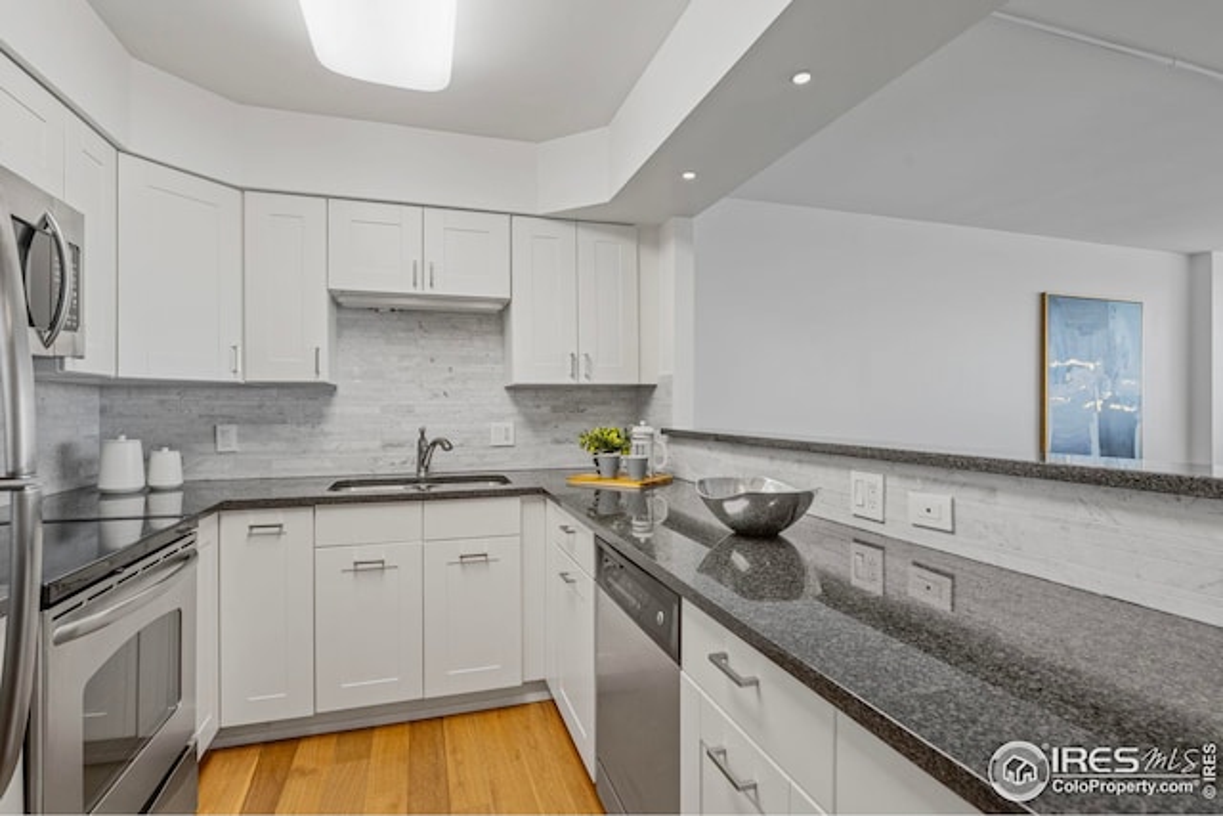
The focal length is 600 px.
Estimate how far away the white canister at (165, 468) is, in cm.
236.7
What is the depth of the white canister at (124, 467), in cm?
226.0
